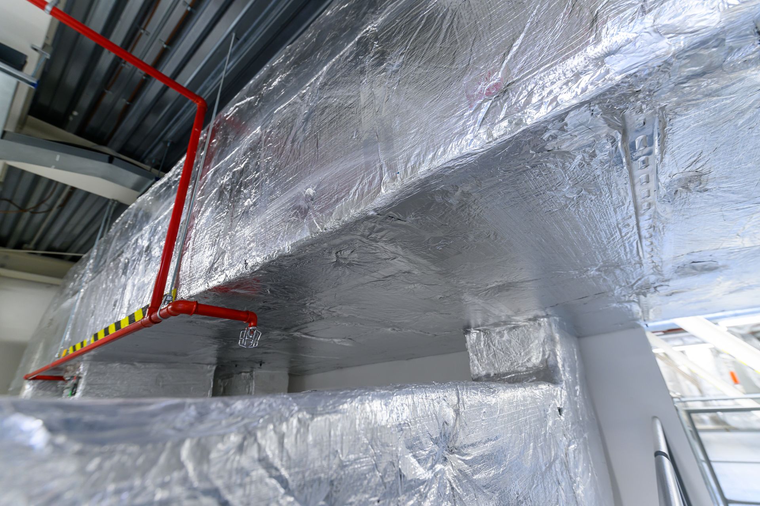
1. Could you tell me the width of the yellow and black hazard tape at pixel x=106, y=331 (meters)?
0.06
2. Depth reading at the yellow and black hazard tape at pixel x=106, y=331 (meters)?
2.80
